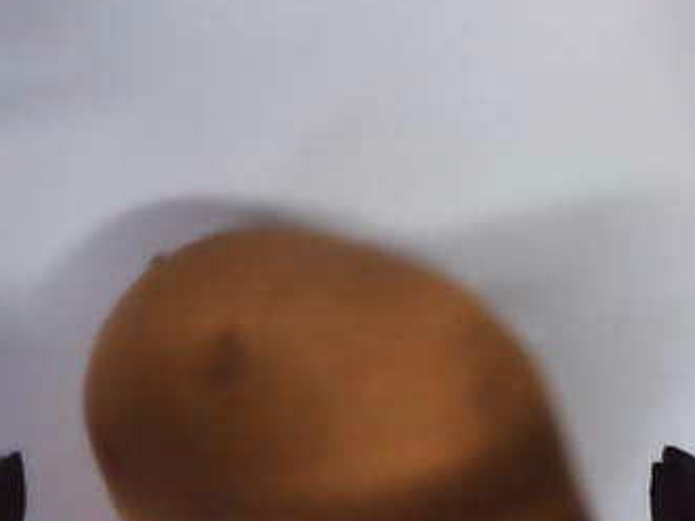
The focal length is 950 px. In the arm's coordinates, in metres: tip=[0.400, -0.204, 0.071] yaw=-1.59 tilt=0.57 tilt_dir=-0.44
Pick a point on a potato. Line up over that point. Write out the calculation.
Potato: pixel (349, 511)
Spot straight below the gripper: (342, 484)
Gap right in the image ≈ -0.001 m
Gap up in the image ≈ -0.003 m
Image right, in the arm's axes = (cos(yaw), sin(yaw)) = (cos(-1.59), sin(-1.59)) = (-0.019, -1.000)
Image up, in the arm's axes = (-sin(yaw), cos(yaw)) = (1.000, -0.019)
Move = gap right × image right + gap up × image up = -0.001 × (-0.019, -1.000) + (-0.003) × (1.000, -0.019) = (-0.003, 0.001) m
Goal = tip + move = (0.400, -0.204) + (-0.003, 0.001) = (0.397, -0.203) m
Distance to move = √((-0.003)² + 0.001²) = 0.003 m
Lined up to begin with (within 0.02 m)? 0.003 < 0.02, so yes
